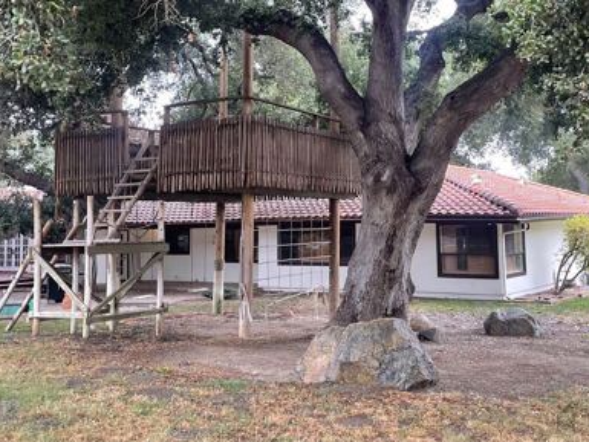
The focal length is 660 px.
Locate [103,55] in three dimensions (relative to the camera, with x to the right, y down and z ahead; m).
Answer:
(-2.99, -2.60, 10.74)

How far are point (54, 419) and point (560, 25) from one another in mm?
5726

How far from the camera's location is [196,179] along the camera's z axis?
10.8 meters

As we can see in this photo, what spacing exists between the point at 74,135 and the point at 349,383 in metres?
7.20

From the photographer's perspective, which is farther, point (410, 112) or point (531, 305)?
point (531, 305)

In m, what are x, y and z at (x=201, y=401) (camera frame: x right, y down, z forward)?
(-0.95, 1.86, 6.94)

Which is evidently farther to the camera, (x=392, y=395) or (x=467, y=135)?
(x=467, y=135)

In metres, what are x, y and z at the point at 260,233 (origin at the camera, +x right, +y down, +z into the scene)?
(-1.14, 0.43, 23.11)

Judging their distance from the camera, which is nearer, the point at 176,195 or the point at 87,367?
the point at 87,367

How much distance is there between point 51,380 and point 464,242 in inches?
527

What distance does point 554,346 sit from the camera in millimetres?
10316

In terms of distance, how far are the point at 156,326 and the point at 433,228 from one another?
1006 centimetres

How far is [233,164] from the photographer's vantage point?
34.0 ft

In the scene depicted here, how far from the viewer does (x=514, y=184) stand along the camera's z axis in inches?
972

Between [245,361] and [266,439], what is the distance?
151 inches

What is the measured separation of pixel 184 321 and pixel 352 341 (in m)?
7.25

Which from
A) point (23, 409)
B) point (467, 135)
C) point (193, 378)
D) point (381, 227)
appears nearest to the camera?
point (23, 409)

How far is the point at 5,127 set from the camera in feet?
45.6

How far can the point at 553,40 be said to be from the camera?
5.29 m

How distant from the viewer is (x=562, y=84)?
16.5 feet

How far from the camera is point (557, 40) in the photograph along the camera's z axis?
5.28 meters

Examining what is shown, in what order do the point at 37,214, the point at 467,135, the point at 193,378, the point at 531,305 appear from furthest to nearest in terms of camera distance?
the point at 467,135 → the point at 531,305 → the point at 37,214 → the point at 193,378

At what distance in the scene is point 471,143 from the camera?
119 feet
